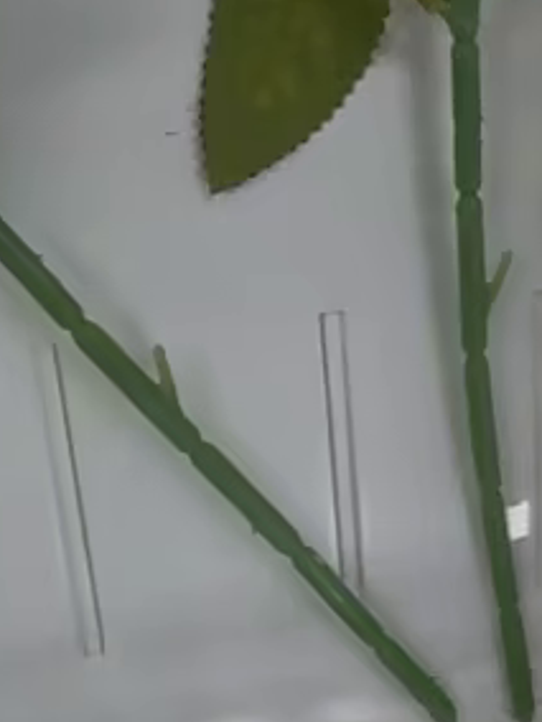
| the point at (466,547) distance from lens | 23.5 centimeters |
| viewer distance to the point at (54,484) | 22.3 centimeters |
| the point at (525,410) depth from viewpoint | 22.7 centimeters |
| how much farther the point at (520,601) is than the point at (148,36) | 3.8 centimeters |
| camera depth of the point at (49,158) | 20.7 centimeters |
